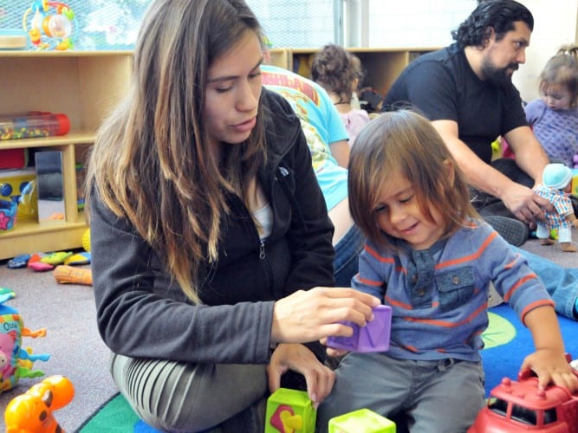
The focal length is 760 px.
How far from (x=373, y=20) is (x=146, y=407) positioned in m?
3.40

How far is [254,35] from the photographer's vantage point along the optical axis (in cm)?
113

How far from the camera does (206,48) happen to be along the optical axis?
1.07 m

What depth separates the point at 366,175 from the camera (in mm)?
1205

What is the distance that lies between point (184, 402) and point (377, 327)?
309 mm

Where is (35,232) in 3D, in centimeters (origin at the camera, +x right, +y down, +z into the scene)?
(-87, 6, 266)

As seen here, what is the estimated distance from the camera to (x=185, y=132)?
110 cm

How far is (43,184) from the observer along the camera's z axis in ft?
9.02

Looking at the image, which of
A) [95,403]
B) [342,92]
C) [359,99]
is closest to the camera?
[95,403]

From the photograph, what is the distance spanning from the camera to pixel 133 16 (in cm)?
326

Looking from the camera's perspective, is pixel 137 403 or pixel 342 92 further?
pixel 342 92

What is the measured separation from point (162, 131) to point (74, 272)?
4.33 ft

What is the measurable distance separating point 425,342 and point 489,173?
1175mm

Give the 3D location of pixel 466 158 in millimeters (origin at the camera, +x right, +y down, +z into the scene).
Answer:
(538, -174, 2293)

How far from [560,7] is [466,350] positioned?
3081 mm

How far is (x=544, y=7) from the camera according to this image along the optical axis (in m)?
3.89

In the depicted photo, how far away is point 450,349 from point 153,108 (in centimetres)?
60

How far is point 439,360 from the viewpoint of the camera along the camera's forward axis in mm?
1223

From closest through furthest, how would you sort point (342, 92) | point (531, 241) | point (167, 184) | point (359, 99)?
1. point (167, 184)
2. point (531, 241)
3. point (342, 92)
4. point (359, 99)

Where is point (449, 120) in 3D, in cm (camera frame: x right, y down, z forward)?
(48, -29, 229)

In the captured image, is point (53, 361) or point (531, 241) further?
point (531, 241)

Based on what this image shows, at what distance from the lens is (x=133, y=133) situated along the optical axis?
3.72 ft
